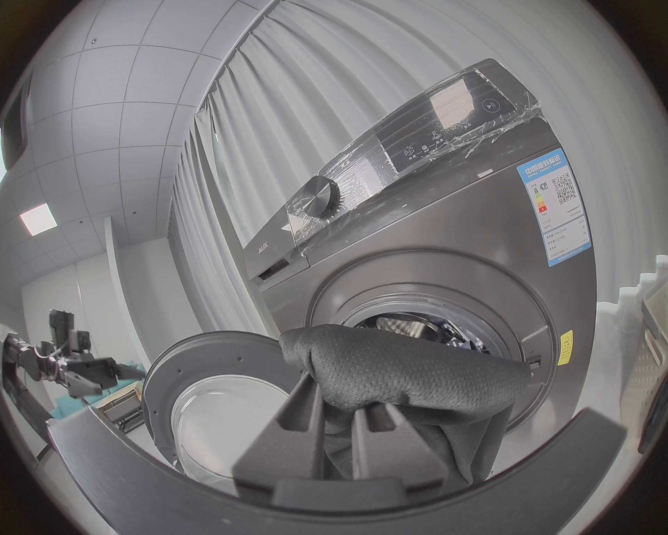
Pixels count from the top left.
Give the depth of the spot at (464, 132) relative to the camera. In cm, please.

The camera is 13 cm from the spot at (464, 132).

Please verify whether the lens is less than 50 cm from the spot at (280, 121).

No

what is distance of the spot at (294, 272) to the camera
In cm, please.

Approximately 33 cm.

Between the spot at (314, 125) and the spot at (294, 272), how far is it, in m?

0.86 m

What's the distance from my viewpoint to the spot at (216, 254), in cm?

Depth: 141 cm.

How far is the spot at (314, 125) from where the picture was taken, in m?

Around 0.78 m.

